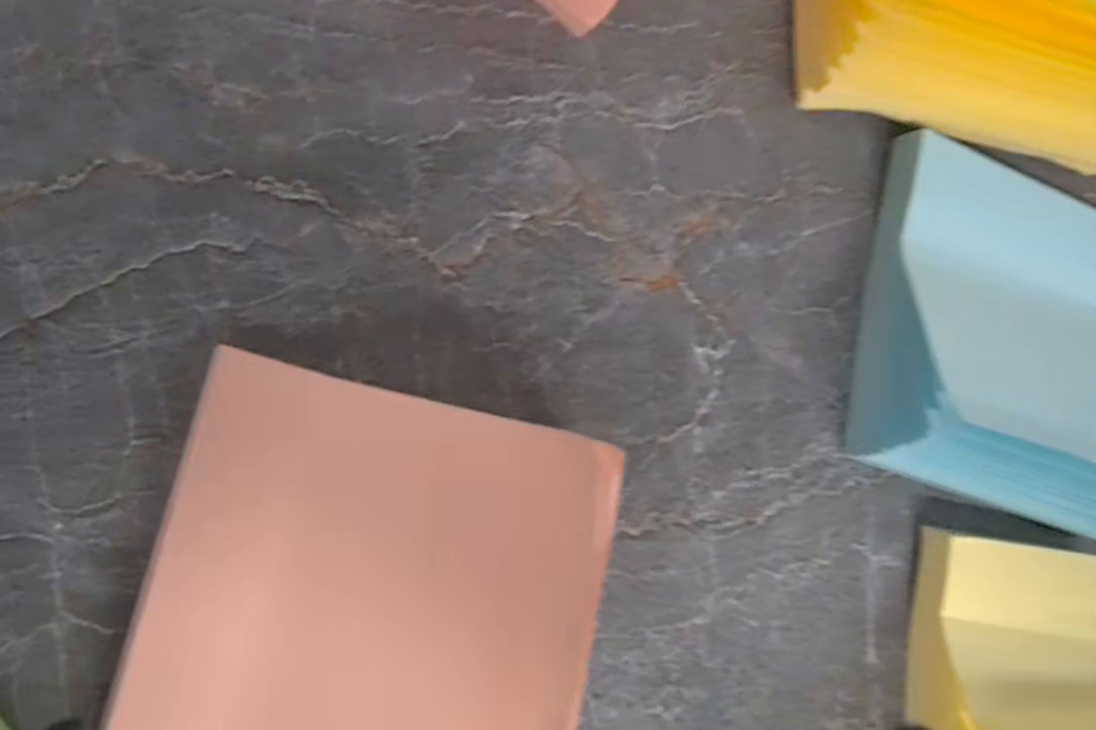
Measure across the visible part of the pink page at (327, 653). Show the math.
Real size ≈ 7.4 cm
Endpoints: (139, 606), (578, 717)
Size in pixels = √((578 − 139)² + (717 − 606)²) = 453 px
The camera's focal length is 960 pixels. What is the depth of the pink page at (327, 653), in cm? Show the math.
Depth = focal length × real size / size in pixels = 960 × 7.4 / 453 = 15.7 cm
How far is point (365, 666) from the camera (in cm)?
15.9
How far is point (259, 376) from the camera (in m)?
0.171
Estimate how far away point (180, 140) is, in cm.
18.3
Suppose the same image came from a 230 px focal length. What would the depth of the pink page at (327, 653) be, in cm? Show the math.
Depth = focal length × real size / size in pixels = 230 × 7.4 / 453 = 3.8 cm
